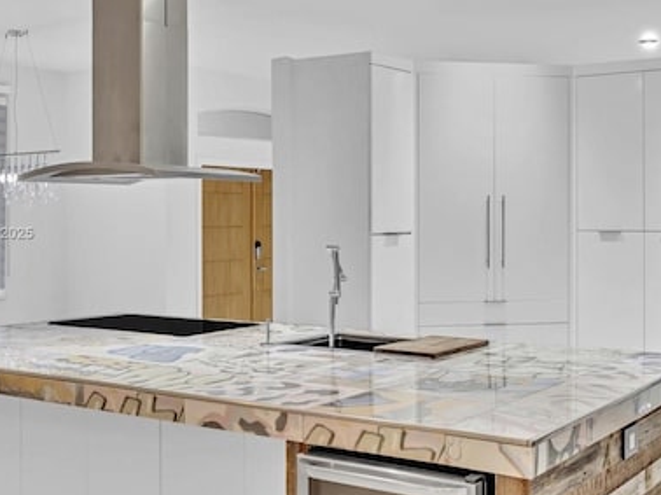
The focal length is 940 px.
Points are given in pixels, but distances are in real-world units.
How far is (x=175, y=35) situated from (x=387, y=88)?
5.98 ft

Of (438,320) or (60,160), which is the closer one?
(438,320)

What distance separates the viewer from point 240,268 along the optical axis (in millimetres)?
8576

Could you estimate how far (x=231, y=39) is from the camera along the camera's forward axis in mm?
6655

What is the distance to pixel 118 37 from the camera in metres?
3.73

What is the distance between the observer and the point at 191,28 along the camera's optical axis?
6.30 m

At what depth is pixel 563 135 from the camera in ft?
18.3

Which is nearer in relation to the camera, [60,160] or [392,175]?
[392,175]

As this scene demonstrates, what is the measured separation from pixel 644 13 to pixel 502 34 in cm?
100

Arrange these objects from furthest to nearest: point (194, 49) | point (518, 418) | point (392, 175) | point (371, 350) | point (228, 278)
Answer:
point (228, 278)
point (194, 49)
point (392, 175)
point (371, 350)
point (518, 418)

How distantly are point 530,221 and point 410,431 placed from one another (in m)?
3.68

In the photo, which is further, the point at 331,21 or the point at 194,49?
the point at 194,49

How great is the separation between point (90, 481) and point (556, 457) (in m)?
1.73

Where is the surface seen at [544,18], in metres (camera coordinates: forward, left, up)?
(5.85, -1.35, 1.44)

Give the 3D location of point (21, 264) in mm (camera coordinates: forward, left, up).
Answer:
(7912, 2558, -144)

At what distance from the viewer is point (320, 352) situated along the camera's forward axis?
3.20 meters

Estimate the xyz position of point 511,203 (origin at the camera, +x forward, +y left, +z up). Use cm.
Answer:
(558, -108, 26)

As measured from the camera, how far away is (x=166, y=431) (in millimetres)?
2930

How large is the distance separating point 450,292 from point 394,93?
48.4 inches

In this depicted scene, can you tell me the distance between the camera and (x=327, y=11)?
18.6 feet

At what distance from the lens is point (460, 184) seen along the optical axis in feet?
18.3

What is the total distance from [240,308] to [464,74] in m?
3.79

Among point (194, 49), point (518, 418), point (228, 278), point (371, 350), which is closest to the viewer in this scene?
point (518, 418)
